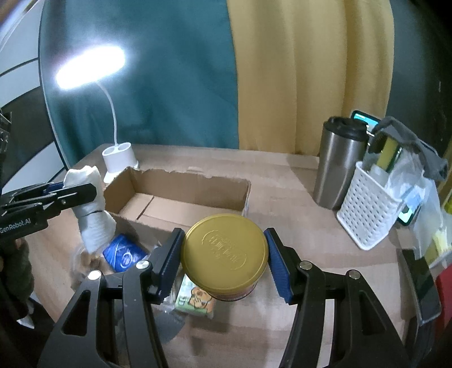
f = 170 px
Tell me how much more distant the point at (213, 53) is than the blue packet at (124, 255). Give it in metres. -> 0.115 m
Pick the nearer of the point at (213, 92) and the gold lid at (224, 252). -> the gold lid at (224, 252)
If I'm looking through this camera, how far away is the point at (245, 259)? Give it in metres. -> 0.098 m
How far is the green snack pack at (195, 301) from me, looking through this camera? Give it in metres. -> 0.164 m
Distance between the point at (213, 53) and the gold lid at (224, 252) please
Give it in metres. -> 0.425 m
Find the difference in distance from the camera, the point at (119, 109) versus the point at (246, 171). Give it in metres. -> 0.067 m
